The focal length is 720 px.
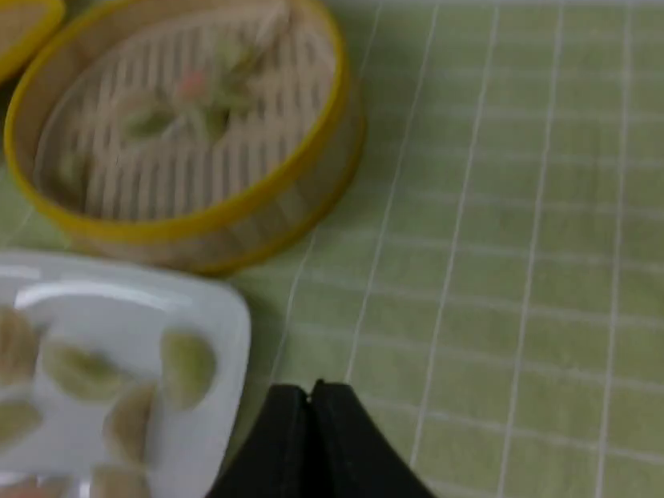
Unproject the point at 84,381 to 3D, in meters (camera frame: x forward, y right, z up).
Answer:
(0.459, -0.159, -0.085)

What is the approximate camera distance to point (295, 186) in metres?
0.47

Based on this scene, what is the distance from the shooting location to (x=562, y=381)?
42.0cm

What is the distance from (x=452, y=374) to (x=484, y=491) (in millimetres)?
69

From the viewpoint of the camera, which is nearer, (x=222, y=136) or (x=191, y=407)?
(x=191, y=407)

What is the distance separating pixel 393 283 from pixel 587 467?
15.5 cm

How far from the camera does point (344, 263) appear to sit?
1.611 ft

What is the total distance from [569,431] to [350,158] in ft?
0.75

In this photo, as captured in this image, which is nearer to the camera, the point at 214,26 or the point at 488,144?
the point at 488,144

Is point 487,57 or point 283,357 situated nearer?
point 283,357

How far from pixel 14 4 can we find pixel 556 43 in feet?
1.62

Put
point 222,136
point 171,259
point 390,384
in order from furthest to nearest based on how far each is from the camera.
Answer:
point 222,136, point 171,259, point 390,384

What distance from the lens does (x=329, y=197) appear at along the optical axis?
50.5 cm

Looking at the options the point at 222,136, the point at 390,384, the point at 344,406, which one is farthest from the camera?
the point at 222,136

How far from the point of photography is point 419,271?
477 mm

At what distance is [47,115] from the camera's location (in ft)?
1.86

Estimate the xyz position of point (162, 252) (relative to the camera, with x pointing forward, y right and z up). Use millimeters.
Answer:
(476, -112, -2)

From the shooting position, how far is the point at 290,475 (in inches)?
3.40

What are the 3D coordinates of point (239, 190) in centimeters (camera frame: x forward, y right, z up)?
(50.7, -6.5, 4.1)

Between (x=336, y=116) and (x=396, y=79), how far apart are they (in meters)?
0.11

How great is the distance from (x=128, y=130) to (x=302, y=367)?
0.24 m

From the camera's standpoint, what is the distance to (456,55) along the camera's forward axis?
57.1 centimetres

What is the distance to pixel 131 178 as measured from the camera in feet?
1.76
